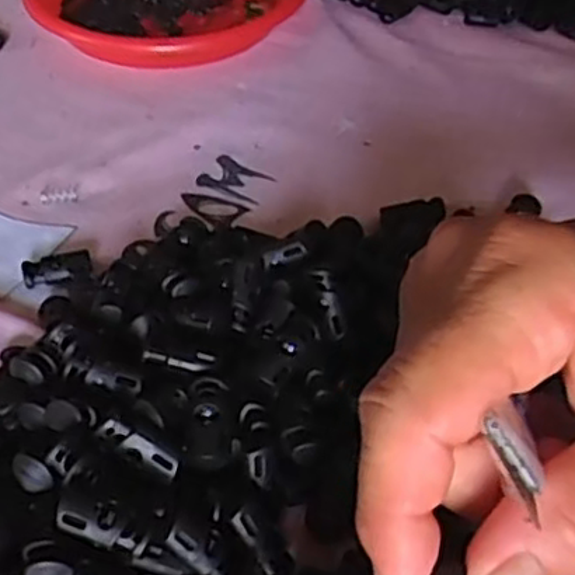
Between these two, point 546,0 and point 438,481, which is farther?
point 546,0

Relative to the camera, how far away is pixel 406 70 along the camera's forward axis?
17.61 inches

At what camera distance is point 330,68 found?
44.7 cm

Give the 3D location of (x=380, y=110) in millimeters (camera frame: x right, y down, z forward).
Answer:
(47, -90, 421)

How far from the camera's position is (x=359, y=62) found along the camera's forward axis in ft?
1.479

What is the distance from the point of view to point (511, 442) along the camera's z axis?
17.3cm

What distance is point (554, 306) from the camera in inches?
6.98

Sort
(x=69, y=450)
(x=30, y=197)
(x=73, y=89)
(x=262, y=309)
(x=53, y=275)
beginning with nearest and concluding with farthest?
(x=69, y=450)
(x=262, y=309)
(x=53, y=275)
(x=30, y=197)
(x=73, y=89)

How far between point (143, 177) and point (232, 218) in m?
0.050

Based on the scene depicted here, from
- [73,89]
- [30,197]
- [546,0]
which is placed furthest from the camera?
[546,0]

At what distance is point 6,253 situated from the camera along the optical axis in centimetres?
34.6

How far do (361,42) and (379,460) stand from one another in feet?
1.114

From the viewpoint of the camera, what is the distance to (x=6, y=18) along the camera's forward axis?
479 millimetres

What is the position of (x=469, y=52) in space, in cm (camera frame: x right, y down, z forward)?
(10.1, -13.1, 46.1)

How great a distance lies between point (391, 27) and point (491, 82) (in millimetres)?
74

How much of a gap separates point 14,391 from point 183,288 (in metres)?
0.069

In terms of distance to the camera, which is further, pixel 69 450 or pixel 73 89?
pixel 73 89

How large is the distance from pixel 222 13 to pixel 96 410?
30.3 cm

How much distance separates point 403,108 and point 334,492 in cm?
22.4

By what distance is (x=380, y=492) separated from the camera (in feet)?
0.578

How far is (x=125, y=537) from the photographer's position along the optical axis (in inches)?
9.07

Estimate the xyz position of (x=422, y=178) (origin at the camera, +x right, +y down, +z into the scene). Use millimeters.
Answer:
(62, -50, 385)

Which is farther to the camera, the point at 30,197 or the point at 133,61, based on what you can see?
the point at 133,61
